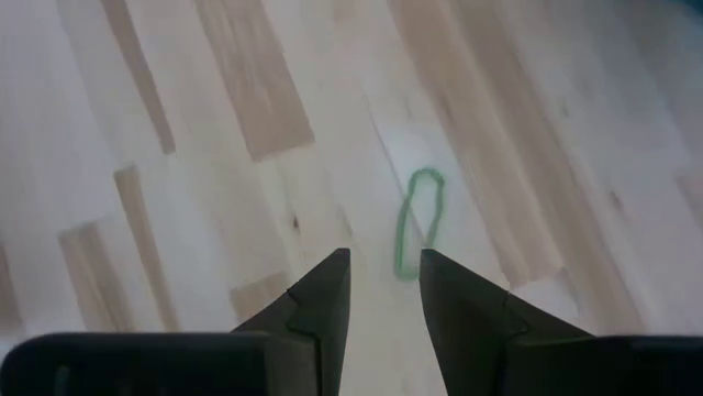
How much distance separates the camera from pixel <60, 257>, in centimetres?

22.4cm.

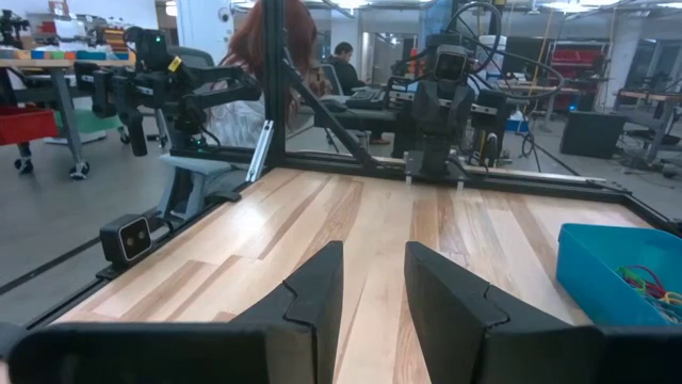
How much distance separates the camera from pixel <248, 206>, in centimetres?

59.3cm.

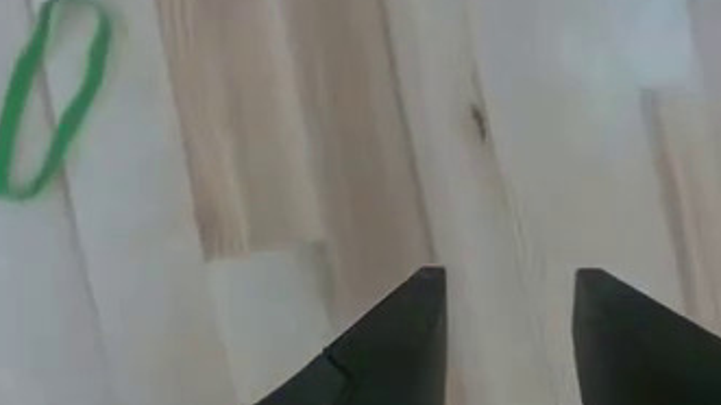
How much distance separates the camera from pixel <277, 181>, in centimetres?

24.7cm.

